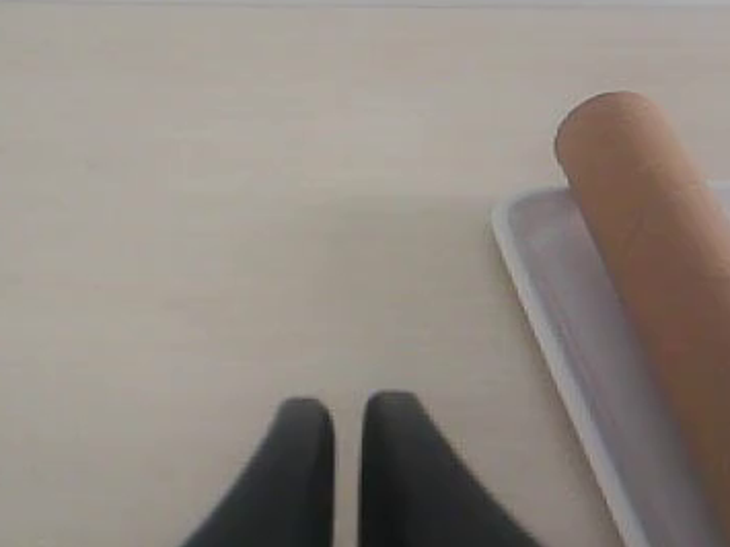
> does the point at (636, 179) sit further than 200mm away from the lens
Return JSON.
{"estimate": true}
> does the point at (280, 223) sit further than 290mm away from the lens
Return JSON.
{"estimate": true}
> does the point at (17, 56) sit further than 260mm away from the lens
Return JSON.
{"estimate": true}
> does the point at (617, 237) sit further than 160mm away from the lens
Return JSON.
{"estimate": true}
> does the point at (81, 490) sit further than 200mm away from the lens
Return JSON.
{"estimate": true}
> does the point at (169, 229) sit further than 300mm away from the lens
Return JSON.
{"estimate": true}
